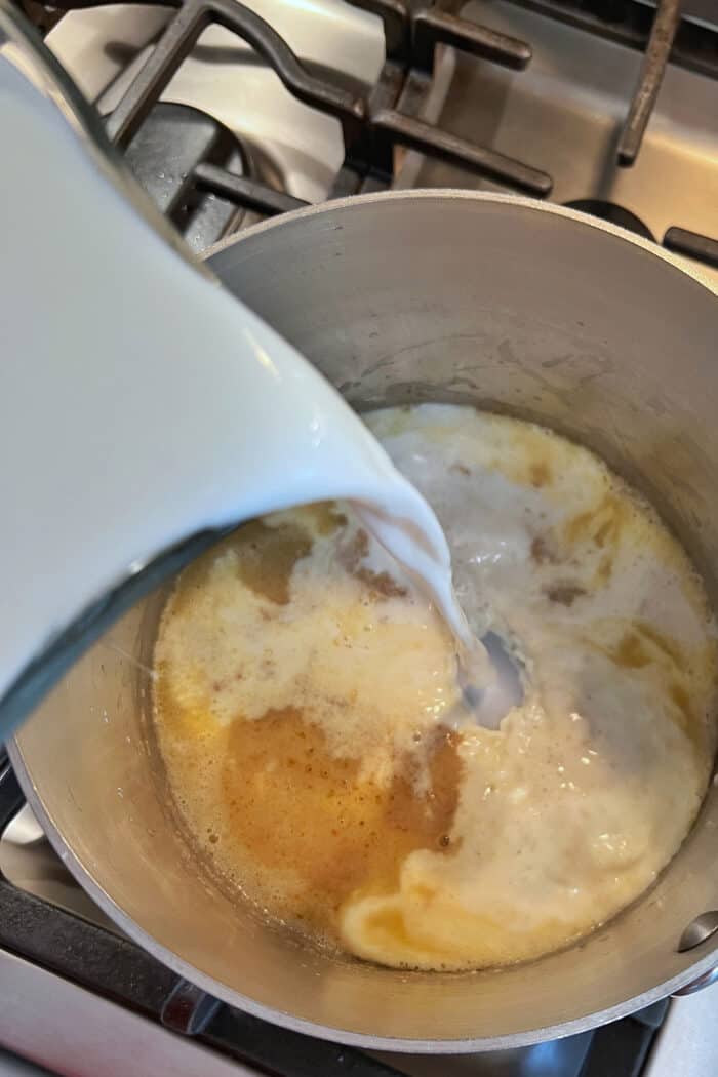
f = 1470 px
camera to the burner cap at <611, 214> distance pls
25.7 inches
